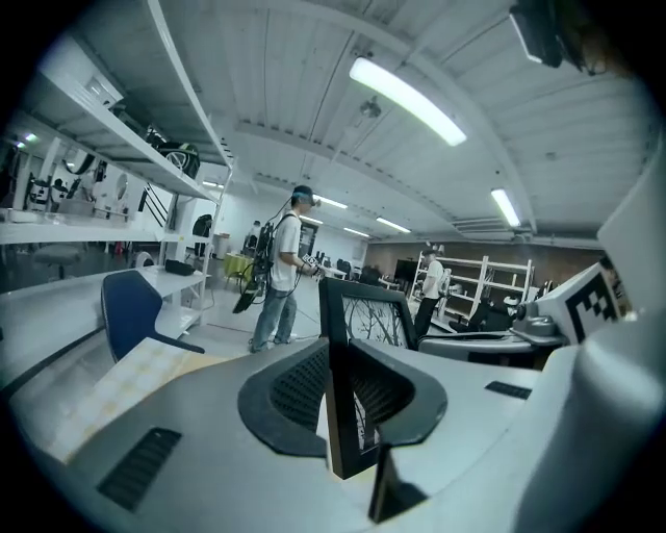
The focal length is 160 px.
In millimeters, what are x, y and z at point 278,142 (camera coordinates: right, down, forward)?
(-909, -1949, 2056)

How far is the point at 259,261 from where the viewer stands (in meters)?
1.250

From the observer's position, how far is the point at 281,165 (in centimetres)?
314.3

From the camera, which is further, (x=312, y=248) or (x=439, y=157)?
(x=312, y=248)

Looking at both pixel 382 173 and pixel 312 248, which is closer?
pixel 382 173

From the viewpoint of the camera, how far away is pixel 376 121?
1.543m

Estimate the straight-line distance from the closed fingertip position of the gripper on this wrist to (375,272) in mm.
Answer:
5286

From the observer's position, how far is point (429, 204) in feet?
10.298

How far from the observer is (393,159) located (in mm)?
2215

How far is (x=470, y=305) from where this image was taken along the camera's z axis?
305.3 cm

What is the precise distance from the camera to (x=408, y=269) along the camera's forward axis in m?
4.818

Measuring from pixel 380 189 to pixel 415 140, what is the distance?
1.647 metres

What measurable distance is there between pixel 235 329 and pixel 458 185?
4158 mm

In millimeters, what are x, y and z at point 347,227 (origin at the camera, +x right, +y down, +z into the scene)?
(364, -1155, 4849)

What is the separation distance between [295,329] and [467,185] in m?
3.761

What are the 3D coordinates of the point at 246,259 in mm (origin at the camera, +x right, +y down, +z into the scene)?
(-1894, -94, 3075)

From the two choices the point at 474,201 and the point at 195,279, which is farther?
the point at 474,201

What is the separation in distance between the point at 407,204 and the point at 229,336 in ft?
14.198

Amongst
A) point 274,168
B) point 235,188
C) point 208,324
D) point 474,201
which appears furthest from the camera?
point 235,188

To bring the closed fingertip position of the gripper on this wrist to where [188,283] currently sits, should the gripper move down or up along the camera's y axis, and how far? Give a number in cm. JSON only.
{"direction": "down", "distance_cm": 13.0}

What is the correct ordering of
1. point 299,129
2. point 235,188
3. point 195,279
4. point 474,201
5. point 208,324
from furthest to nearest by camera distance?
point 235,188 → point 474,201 → point 299,129 → point 208,324 → point 195,279

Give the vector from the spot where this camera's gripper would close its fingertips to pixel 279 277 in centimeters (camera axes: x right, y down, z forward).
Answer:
(-49.1, 6.1, 119.9)

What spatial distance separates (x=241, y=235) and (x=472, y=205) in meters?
6.310

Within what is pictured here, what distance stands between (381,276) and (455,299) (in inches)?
93.45

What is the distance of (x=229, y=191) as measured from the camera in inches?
168.22

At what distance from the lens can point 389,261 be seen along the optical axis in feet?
16.815

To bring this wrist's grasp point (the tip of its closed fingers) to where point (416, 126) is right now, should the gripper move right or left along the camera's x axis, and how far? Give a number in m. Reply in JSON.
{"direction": "right", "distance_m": 0.980}
